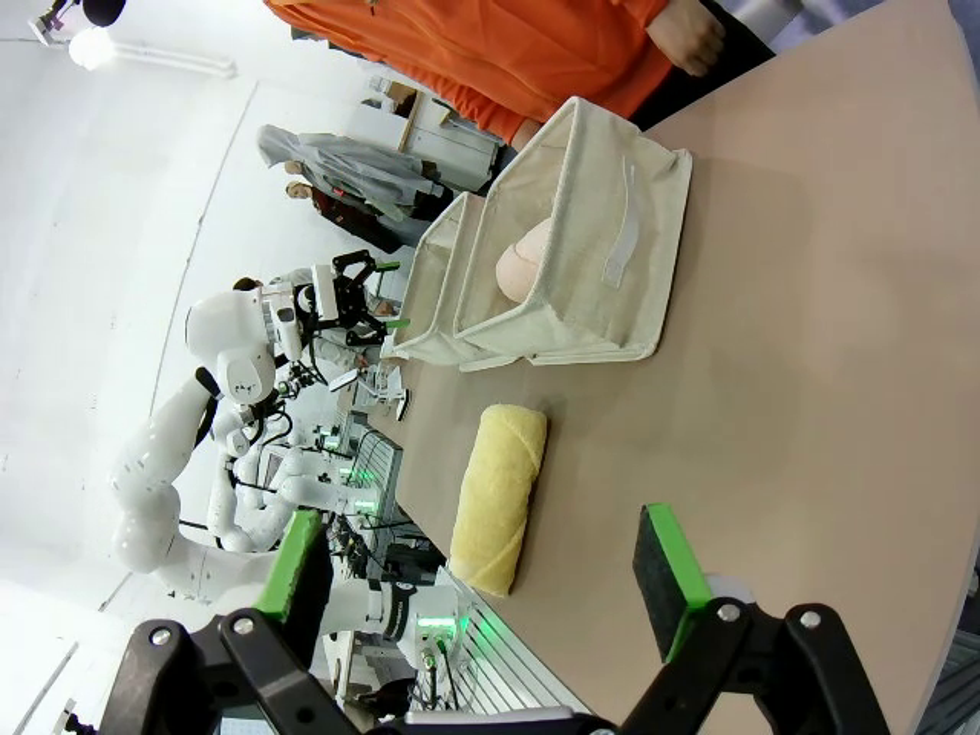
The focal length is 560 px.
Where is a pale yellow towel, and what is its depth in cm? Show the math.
Position in the image: (498, 498)
Opposite edges: (474, 587), (518, 407)
Size in pixels = √((518 − 474)² + (587 − 407)²) = 185 px
Actual size ≈ 21.1 cm
Depth = focal length × actual size ÷ size in pixels = 560 × 21.1 ÷ 185 = 63.9 cm
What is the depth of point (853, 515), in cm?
26.5
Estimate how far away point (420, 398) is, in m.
1.266
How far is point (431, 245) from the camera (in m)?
0.991
